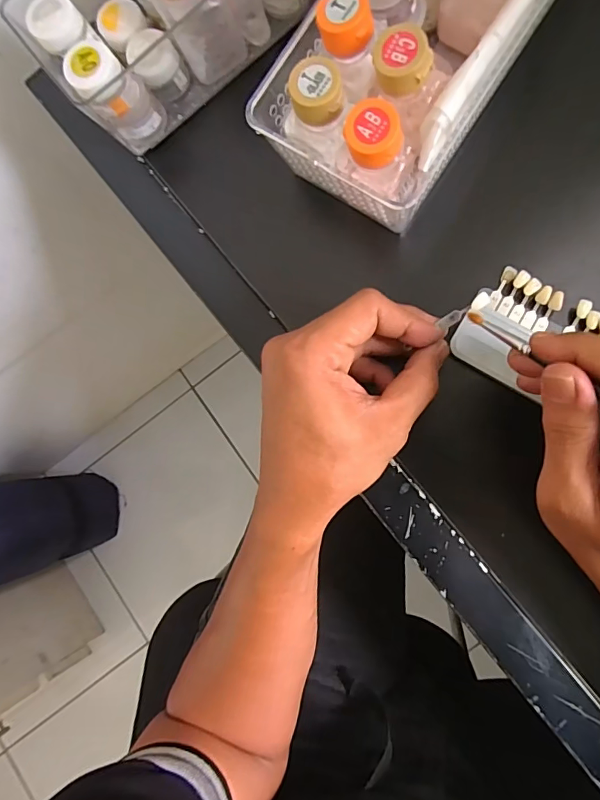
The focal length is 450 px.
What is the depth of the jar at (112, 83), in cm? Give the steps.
Edge pixels: (72, 47), (153, 134)
Actual size ≈ 7.8 cm
Size in the image = sqrt((153 - 72)^2 + (134 - 47)^2) = 119 px
Distance = focal length * actual size / size in the image = 450 * 7.8 / 119 = 29.5 cm
